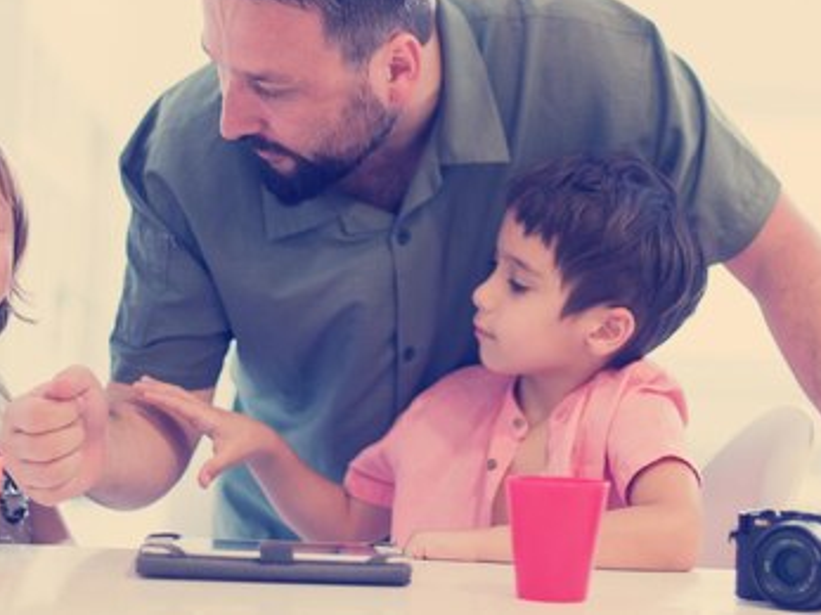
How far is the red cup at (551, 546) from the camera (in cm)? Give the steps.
Edges: (557, 476), (557, 603)
True size ≈ 7.8 cm
Apparent size = 603 − 476 = 127 px
Focal length ≈ 1720 px
Depth = focal length × true size ÷ apparent size = 1720 × 7.8 ÷ 127 = 105.6 cm
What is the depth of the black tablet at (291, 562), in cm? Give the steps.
Edges: (136, 555), (413, 565)
True size ≈ 17.6 cm
Apparent size = √((413 − 136)² + (565 − 555)²) = 277 px
Depth = focal length × true size ÷ apparent size = 1720 × 17.6 ÷ 277 = 109.3 cm
